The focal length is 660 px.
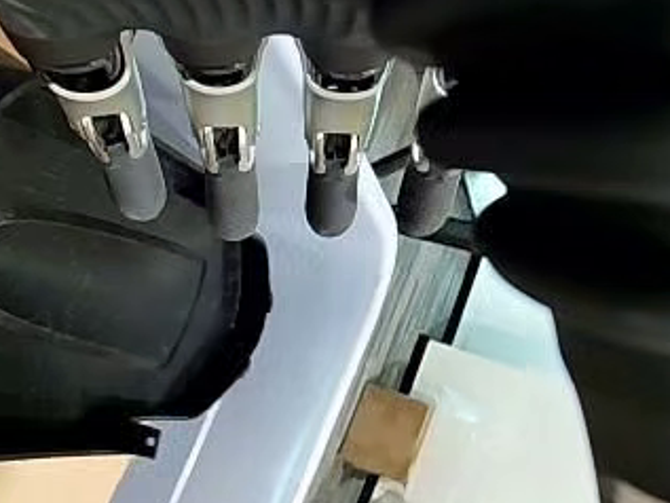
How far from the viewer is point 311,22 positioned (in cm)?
8.7

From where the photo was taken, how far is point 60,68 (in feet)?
0.362

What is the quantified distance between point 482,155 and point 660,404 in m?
0.029

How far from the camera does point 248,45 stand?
109mm

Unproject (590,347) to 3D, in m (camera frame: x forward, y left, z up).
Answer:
(0.069, -0.025, -0.010)

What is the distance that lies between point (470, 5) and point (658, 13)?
0.015m

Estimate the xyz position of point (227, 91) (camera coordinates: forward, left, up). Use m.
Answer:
(0.137, 0.022, 0.031)

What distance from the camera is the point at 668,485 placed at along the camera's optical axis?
67 millimetres

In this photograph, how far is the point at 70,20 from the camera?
3.68 inches

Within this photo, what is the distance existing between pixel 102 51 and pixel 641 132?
0.268 feet

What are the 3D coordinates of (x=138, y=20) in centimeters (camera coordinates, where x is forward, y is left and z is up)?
(9.2, 2.7, 3.1)

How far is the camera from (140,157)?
0.157 meters

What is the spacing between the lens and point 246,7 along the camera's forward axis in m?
0.085

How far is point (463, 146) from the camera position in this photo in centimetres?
7.1

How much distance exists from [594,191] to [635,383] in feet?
0.063

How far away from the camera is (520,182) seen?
0.069 meters
